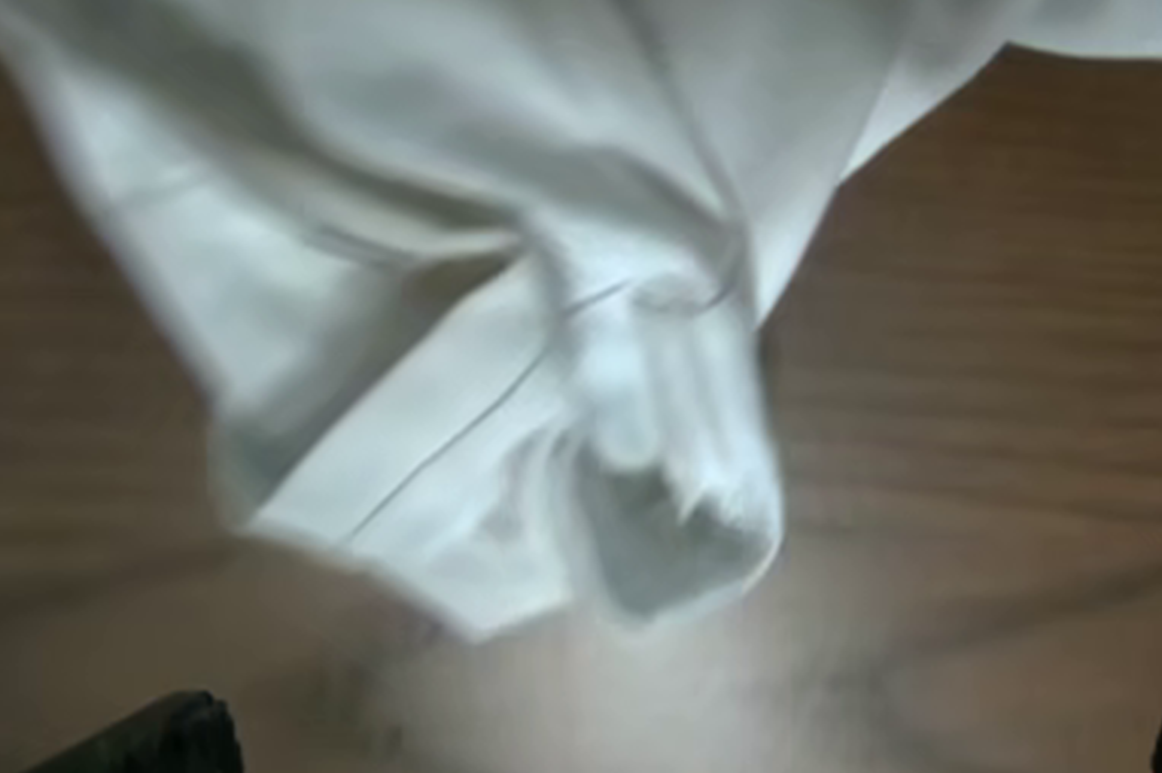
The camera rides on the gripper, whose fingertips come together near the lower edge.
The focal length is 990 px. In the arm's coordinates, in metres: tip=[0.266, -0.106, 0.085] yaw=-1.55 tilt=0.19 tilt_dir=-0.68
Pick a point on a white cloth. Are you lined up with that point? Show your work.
White cloth: at (466, 92)
Going straight down, the gripper lands at: (631, 417)
Error right in the picture ≈ -0.028 m
Error up in the picture ≈ 0.059 m
Picture right, in the arm's axes = (cos(yaw), sin(yaw)) = (cos(-1.55), sin(-1.55)) = (0.021, -1.000)
Picture up, in the arm's axes = (-sin(yaw), cos(yaw)) = (1.000, 0.021)
Move = error right × picture right + error up × picture up = -0.028 × (0.021, -1.000) + 0.059 × (1.000, 0.021) = (0.058, 0.029) m
New position = tip + move = (0.266, -0.106) + (0.058, 0.029) = (0.324, -0.077) m
Length of the move = √(0.058² + 0.029²) = 0.065 m
Lined up (within 0.02 m)? 0.065 ≥ 0.02, so no
